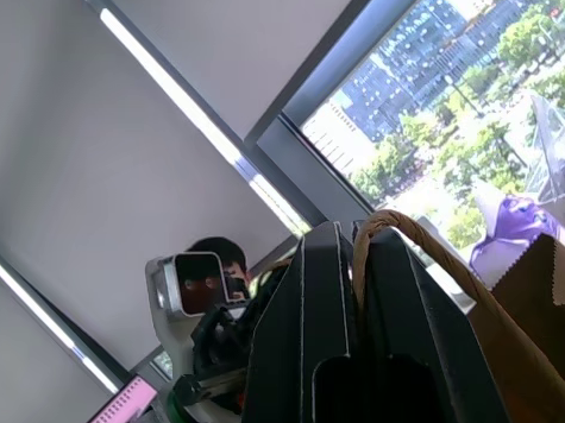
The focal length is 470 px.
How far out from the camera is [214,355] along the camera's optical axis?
263 mm

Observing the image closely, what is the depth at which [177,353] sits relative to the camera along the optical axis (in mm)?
282

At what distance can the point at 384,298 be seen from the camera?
0.069 meters

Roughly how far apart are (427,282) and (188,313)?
0.233 metres

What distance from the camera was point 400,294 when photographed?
0.070m

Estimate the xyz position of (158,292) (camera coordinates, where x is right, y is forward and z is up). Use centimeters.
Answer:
(-7.5, 29.2, -5.0)

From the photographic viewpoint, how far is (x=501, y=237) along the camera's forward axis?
64.3 centimetres

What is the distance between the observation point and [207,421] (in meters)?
0.277

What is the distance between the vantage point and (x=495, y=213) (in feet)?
2.190

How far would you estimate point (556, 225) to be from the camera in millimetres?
625

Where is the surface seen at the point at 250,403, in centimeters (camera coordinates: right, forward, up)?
(-0.4, 6.2, -2.5)

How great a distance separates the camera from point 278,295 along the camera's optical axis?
2.93 inches

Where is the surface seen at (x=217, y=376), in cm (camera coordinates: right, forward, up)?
(-3.5, 25.8, -8.9)

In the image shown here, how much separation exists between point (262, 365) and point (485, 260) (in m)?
0.663
